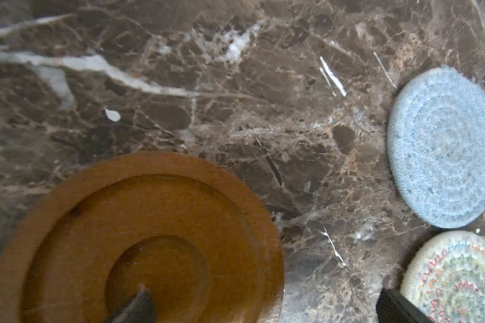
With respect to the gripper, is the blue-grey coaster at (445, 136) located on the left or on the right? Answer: Right, I think.
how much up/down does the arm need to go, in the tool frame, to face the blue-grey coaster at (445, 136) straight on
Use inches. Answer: Just 1.6 in up.
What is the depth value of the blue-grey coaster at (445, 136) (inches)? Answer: About 6.2 in.
